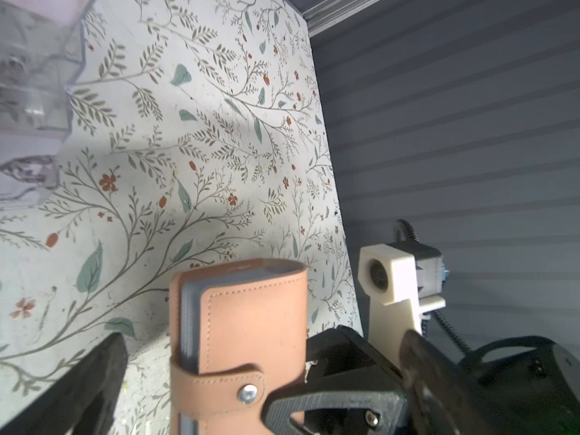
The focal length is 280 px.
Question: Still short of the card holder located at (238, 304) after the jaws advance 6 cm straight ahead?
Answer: Nope

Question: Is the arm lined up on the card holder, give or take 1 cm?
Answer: Nope

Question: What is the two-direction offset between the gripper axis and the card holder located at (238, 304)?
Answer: Left by 1.0 cm / down by 2.1 cm

